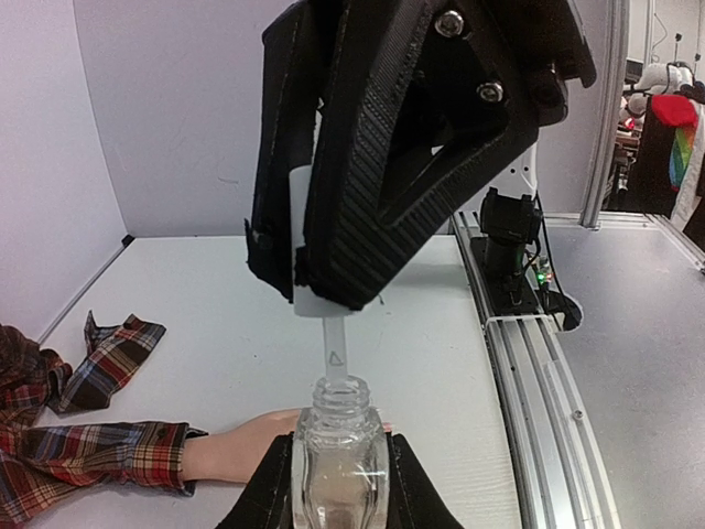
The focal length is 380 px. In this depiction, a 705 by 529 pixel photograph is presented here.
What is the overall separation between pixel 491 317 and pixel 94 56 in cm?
89.5

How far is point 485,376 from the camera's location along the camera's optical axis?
0.415m

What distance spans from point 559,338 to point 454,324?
14.8 cm

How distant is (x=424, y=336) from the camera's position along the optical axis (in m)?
0.483

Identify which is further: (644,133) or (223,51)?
(644,133)

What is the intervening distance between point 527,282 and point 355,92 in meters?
0.546

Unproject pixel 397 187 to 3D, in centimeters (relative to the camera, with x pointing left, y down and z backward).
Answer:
(-1.2, -1.5, -8.2)

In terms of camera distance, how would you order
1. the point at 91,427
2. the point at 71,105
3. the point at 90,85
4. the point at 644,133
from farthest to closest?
the point at 644,133 → the point at 90,85 → the point at 71,105 → the point at 91,427

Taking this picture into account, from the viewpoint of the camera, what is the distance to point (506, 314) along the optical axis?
0.482 meters

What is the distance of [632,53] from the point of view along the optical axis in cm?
210.1

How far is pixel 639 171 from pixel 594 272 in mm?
1003

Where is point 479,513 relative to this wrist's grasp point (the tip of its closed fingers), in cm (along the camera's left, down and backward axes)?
(-12.6, 18.4, -18.2)

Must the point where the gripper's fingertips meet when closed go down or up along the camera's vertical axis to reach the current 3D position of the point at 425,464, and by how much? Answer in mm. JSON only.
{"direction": "down", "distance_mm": 154}

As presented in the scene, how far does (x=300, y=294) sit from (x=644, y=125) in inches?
63.49

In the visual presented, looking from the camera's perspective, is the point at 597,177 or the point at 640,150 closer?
the point at 597,177

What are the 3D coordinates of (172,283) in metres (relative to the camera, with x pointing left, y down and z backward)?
(0.304, 0.046, -0.623)

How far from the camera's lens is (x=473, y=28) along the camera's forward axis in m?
0.074

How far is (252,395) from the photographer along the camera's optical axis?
16.45 inches

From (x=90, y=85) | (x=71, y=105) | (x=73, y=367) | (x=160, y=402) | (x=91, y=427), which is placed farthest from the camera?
(x=90, y=85)

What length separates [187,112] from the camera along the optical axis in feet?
2.154

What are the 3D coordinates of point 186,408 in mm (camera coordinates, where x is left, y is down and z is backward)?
(187, 180, -399)

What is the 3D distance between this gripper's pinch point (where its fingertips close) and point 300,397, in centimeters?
34.2

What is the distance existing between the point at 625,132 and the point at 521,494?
5.949ft

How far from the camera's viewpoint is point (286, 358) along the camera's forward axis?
0.465 metres

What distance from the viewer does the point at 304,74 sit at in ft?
0.284

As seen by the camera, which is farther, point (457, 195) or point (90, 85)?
point (90, 85)

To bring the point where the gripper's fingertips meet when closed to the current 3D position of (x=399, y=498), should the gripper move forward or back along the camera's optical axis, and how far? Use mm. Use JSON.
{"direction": "back", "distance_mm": 30}
